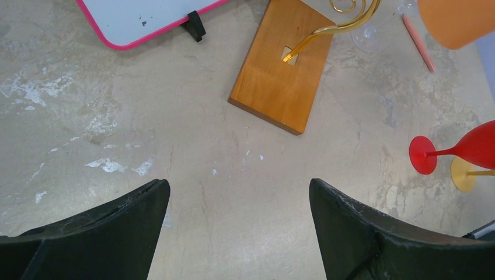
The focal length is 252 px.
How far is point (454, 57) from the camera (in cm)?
56.5
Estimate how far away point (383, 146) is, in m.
0.448
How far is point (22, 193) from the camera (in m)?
0.262
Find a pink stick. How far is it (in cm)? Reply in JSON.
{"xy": [417, 40], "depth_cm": 52.2}
